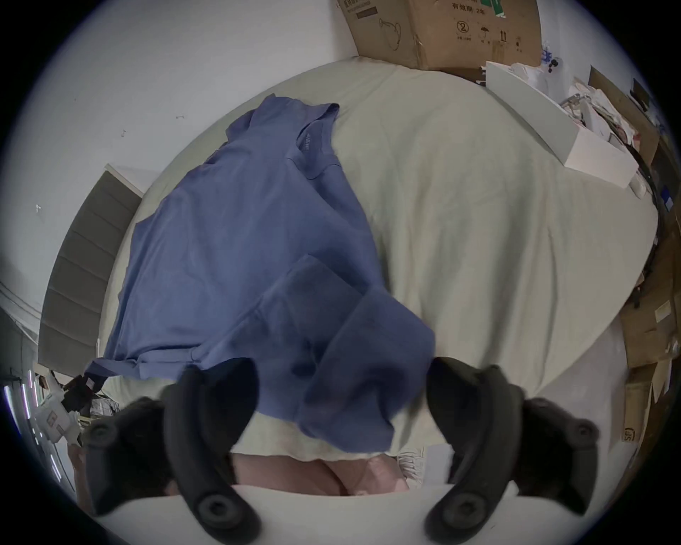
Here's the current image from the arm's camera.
Point (510, 203) vs point (450, 379): how much deeper into the scene is the first in cm?

5.2 cm

I want to know how far point (469, 277) is from the camera. (in cm)

12.0 cm

If I'm looking through this camera, how far away is point (499, 216) in cm?

12.7 cm

Looking at this photo, is point (386, 173) farther from the camera than point (260, 186)? True or false?

false

From the viewpoint of this shot, is point (422, 240) under 6 cm away? True or false?

false

